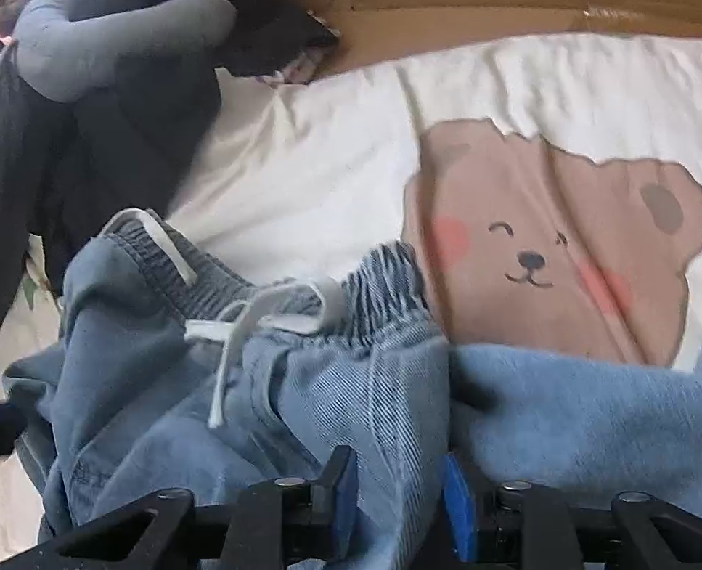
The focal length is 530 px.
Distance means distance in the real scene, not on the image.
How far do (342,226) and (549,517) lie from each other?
12.59 inches

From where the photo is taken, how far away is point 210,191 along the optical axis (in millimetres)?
482

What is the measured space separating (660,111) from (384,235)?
0.209 m

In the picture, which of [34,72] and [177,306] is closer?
[177,306]

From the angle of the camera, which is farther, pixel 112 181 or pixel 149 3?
pixel 149 3

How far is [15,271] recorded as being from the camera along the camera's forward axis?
1.956ft

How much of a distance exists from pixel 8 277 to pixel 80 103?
0.238 meters

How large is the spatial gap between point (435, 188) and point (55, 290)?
0.435 metres

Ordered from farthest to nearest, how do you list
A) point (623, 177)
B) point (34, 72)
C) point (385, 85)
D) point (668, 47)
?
1. point (34, 72)
2. point (385, 85)
3. point (668, 47)
4. point (623, 177)

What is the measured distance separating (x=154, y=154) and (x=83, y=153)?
10.3 centimetres

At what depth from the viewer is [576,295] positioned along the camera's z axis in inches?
10.78

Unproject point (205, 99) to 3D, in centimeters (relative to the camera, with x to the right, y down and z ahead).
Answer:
(-14.0, -17.7, 48.5)

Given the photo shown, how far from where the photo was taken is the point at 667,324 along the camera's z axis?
0.793 feet

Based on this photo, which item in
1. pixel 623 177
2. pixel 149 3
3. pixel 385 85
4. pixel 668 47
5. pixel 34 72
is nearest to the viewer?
pixel 623 177

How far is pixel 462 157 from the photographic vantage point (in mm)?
364

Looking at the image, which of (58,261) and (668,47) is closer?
(668,47)

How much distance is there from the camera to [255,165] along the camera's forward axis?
47.6 centimetres

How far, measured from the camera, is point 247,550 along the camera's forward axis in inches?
2.71

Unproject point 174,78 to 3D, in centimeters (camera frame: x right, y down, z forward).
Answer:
(-17.3, -20.1, 48.2)

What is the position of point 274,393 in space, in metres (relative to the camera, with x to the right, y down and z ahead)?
(-0.034, 0.047, 0.231)

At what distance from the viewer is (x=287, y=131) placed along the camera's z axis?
475 millimetres

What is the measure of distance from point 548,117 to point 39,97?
561mm

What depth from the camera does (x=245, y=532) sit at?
7.3 centimetres
